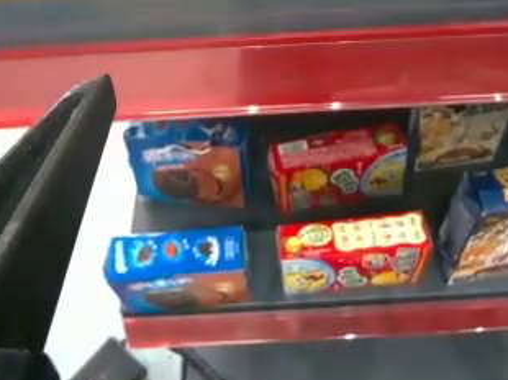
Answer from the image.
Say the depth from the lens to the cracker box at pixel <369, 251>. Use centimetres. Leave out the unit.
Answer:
54.1
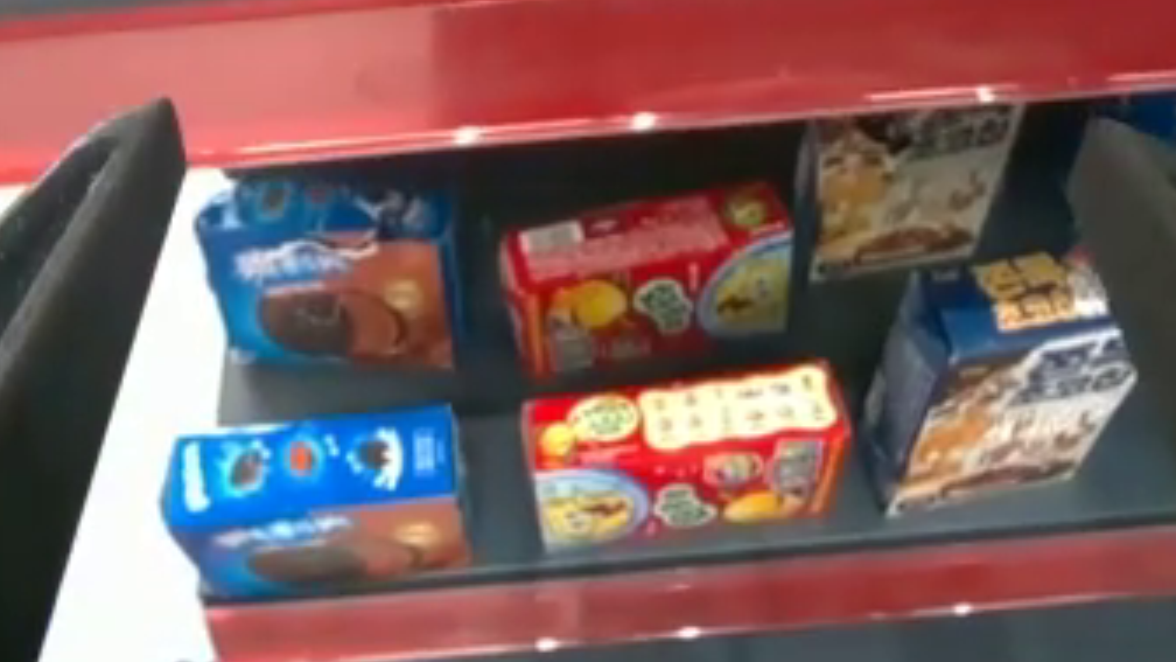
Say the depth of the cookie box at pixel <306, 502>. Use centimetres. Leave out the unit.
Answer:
53.6
